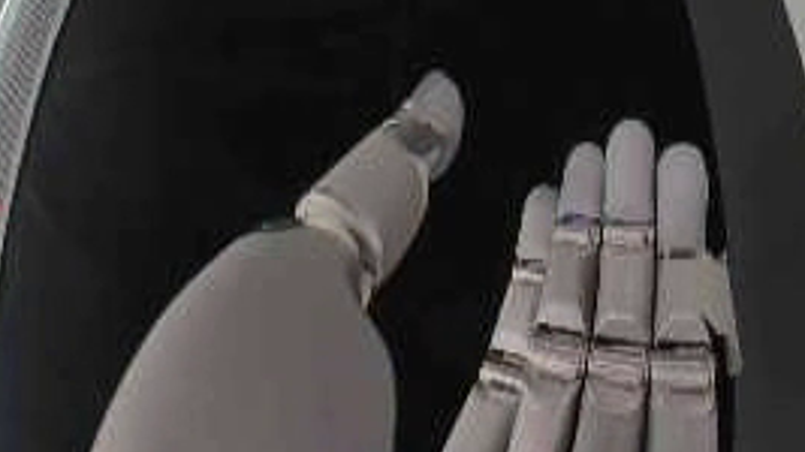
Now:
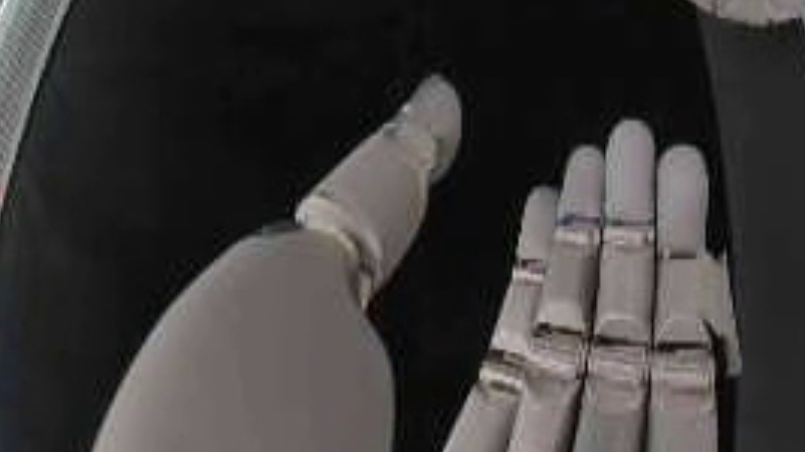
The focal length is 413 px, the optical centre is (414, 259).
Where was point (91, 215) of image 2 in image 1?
[95, 224]
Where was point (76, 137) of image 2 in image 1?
[76, 148]
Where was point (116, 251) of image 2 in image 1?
[120, 258]
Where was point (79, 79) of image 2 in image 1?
[76, 91]
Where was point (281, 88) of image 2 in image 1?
[279, 86]
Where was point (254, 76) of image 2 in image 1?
[251, 76]
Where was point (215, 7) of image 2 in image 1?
[209, 10]
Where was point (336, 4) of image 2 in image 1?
[329, 0]
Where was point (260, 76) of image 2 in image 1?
[257, 75]
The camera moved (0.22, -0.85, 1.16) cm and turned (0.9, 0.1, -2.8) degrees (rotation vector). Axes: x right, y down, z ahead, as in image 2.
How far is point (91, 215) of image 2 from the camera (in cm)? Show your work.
Same point in image 1: (95, 224)
Lens distortion: too large to triangulate
Estimated depth ≈ 79.9 cm
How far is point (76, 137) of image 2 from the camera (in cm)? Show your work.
Same point in image 1: (76, 148)
Lens distortion: too large to triangulate
Estimated depth ≈ 90.3 cm
